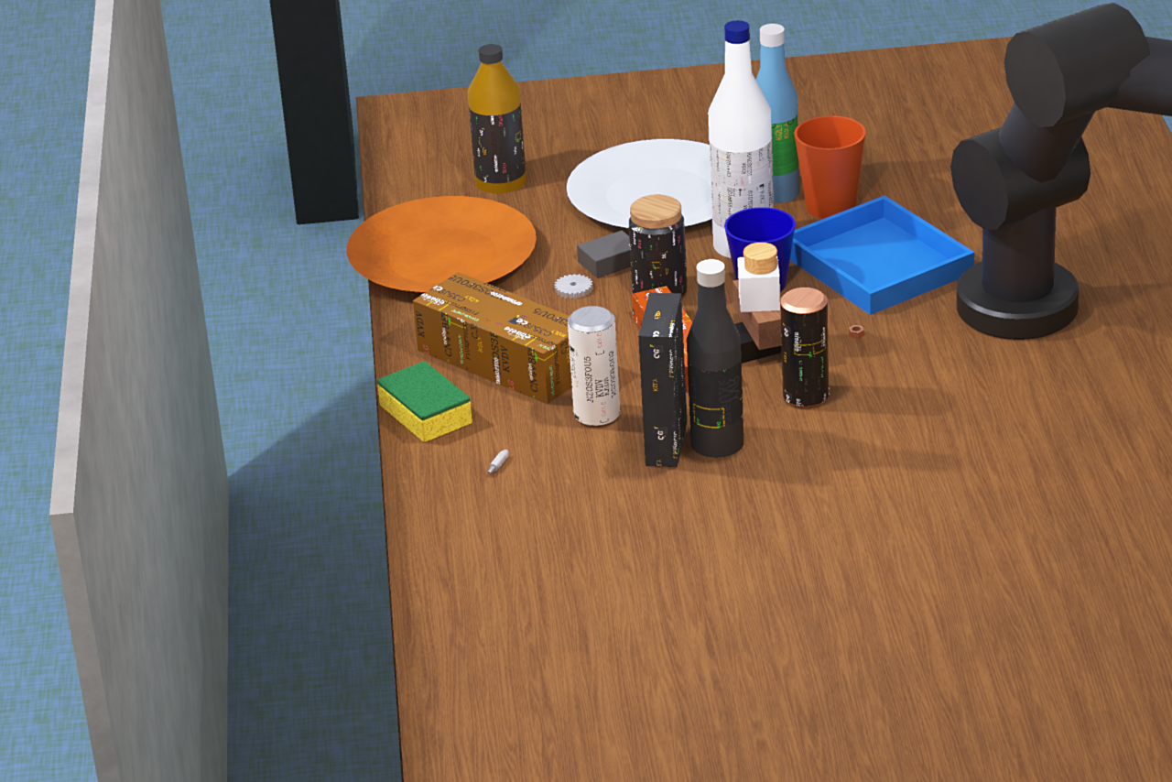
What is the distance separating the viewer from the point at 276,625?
4.339 metres

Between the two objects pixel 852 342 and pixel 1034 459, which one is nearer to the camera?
pixel 1034 459

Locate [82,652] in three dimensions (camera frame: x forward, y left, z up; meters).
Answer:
(2.751, 0.442, -0.229)

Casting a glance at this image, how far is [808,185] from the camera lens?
3929mm

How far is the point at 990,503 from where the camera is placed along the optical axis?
11.188ft

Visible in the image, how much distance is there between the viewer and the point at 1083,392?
11.756 ft

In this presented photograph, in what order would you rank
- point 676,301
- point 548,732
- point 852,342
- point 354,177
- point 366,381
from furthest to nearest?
point 354,177 > point 366,381 > point 852,342 > point 676,301 > point 548,732

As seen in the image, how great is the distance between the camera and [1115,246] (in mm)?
3852

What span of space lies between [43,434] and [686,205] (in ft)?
4.189

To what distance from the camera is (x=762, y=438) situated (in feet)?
11.617

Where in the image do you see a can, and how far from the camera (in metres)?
(805, 347), 3.539 metres

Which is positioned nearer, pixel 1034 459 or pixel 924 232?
pixel 1034 459

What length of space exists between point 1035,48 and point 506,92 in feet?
2.660

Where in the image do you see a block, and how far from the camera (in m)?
[758,290], 3.635 m

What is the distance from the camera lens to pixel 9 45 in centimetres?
592.0

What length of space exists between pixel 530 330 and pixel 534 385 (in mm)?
65

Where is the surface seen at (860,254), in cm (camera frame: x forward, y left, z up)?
(386.5, -33.8, 16.9)

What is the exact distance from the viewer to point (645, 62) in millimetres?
5714

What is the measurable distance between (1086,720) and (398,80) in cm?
289.0
